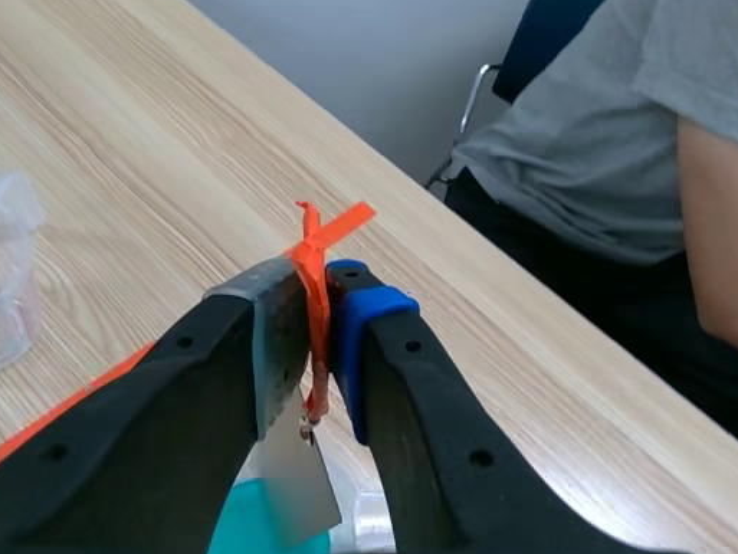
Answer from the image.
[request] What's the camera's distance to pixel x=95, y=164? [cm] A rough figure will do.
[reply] The depth is 48 centimetres.
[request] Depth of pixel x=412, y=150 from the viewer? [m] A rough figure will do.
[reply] Roughly 1.15 metres.
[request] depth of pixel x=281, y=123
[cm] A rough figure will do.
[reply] Roughly 57 centimetres from the viewpoint.
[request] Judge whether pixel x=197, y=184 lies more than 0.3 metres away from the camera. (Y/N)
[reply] Y
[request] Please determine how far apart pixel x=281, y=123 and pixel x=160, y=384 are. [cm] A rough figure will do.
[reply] They're about 52 centimetres apart.
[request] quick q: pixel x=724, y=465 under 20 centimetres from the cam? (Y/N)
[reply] N
